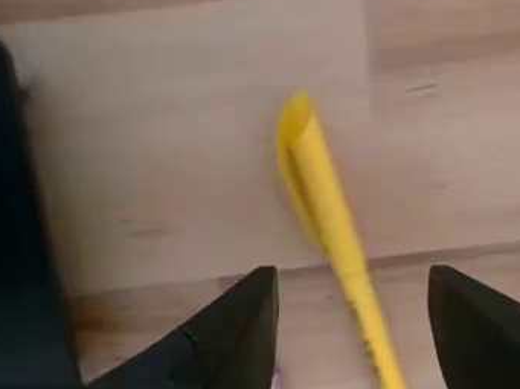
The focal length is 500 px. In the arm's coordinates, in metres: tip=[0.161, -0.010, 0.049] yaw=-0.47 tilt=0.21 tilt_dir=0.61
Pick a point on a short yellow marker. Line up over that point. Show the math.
Short yellow marker: pixel (331, 232)
Where the gripper would land: (324, 233)
Offset right in the image ≈ 0.003 m
Offset up in the image ≈ -0.001 m
Image right, in the arm's axes = (cos(yaw), sin(yaw)) = (cos(-0.47), sin(-0.47)) = (0.892, -0.453)
Image up, in the arm's axes = (-sin(yaw), cos(yaw)) = (0.453, 0.892)
Move = offset right * image right + offset up * image up = 0.003 * (0.892, -0.453) + (-0.001) * (0.453, 0.892) = (0.002, -0.002) m
Target = tip + move = (0.161, -0.010) + (0.002, -0.002) = (0.163, -0.012) m
Distance to move = sqrt(0.002^2 + (-0.002)^2) = 0.003 m
Lined up already (within 0.02 m)? 0.003 < 0.02, so yes
